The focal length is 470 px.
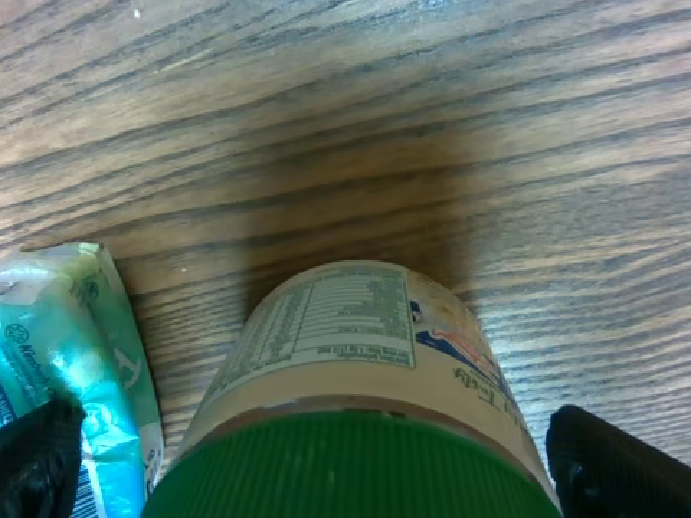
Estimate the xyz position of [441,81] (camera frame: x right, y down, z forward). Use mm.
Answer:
(21, -40, 104)

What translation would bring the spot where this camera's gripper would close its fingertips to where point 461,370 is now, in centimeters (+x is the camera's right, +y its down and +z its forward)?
(2.4, -1.6, -1.6)

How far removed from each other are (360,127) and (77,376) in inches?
3.28

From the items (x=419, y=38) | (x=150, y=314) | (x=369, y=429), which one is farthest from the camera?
(x=150, y=314)

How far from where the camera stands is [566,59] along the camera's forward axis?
102mm

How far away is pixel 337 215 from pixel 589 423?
0.224ft

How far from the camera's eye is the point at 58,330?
0.307ft

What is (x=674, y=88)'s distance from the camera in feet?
0.337

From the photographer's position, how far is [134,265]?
123mm

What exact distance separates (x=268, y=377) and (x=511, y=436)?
0.126 ft

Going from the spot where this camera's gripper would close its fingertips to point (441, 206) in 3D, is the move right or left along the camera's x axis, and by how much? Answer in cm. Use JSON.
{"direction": "right", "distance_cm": 2.7}

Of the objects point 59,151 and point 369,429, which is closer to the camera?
point 369,429

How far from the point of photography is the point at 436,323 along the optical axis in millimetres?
92

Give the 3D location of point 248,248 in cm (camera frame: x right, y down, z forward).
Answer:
(-2.5, -0.3, 12.0)

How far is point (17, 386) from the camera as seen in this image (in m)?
0.092

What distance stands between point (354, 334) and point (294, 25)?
69 millimetres

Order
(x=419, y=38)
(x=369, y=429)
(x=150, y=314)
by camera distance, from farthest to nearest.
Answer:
(x=150, y=314) → (x=419, y=38) → (x=369, y=429)

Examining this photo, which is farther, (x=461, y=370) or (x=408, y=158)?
(x=408, y=158)

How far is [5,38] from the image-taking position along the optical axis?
0.344 feet

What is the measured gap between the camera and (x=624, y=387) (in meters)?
0.128

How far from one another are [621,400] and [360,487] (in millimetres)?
106

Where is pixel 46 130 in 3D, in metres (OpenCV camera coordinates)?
(-0.074, -0.032, 0.112)

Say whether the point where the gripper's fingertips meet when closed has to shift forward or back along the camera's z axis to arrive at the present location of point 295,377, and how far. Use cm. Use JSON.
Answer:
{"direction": "back", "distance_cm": 2.3}

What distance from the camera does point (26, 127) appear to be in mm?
112

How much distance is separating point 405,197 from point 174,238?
0.197 ft

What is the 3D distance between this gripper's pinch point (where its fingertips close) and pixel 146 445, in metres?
0.052
